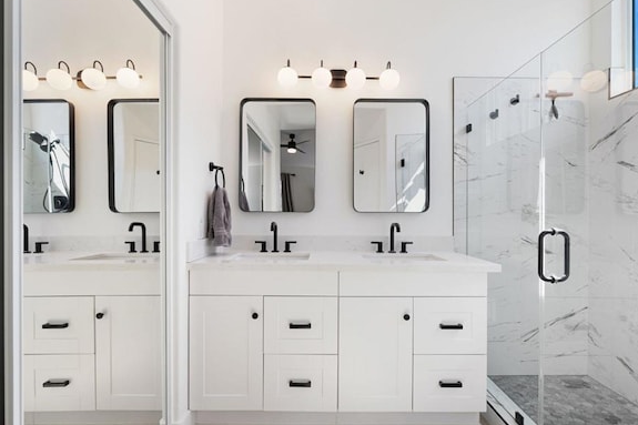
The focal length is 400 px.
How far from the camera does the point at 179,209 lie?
189cm

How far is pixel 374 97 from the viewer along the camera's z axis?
2615 millimetres

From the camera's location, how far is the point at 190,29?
6.65 ft

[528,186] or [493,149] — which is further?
[493,149]

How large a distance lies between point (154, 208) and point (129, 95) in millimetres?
479

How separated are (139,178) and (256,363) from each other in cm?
108

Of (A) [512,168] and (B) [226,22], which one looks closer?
(A) [512,168]

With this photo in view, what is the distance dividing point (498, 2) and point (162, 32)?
215 centimetres

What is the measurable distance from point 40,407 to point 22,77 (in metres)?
0.86

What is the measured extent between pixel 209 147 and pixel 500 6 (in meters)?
2.11

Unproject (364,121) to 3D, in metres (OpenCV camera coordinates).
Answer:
(0.30, -0.59, 2.60)

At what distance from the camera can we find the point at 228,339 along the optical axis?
2007 millimetres

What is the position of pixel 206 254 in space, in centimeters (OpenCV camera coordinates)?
(-66, 25, 232)

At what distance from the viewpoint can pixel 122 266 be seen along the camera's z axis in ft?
4.80

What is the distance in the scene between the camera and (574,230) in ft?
5.45

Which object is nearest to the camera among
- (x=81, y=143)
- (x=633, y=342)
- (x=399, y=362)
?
(x=81, y=143)

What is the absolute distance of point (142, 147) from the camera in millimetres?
1591

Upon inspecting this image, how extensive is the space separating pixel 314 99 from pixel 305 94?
65mm

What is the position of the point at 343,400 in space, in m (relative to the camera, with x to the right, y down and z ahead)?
(0.12, 0.95, 2.00)

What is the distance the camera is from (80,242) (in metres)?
1.21

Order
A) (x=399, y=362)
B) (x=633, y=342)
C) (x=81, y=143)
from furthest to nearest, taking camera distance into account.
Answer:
(x=399, y=362) → (x=633, y=342) → (x=81, y=143)

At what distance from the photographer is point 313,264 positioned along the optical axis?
6.55 feet

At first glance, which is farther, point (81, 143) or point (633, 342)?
point (633, 342)
